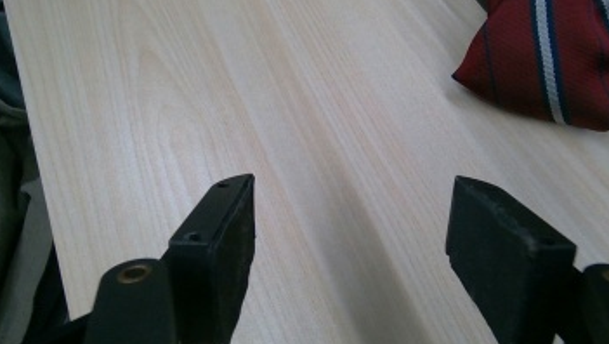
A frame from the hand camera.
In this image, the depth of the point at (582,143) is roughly 15.3 centimetres.
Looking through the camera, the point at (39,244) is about 24.3 centimetres away.
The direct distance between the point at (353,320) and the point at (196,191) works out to 8.8 centimetres.
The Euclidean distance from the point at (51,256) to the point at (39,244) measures 1.3 centimetres.
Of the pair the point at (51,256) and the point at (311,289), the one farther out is the point at (51,256).
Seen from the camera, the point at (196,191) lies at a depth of 17.4 centimetres.
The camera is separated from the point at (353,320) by 14.8 centimetres.
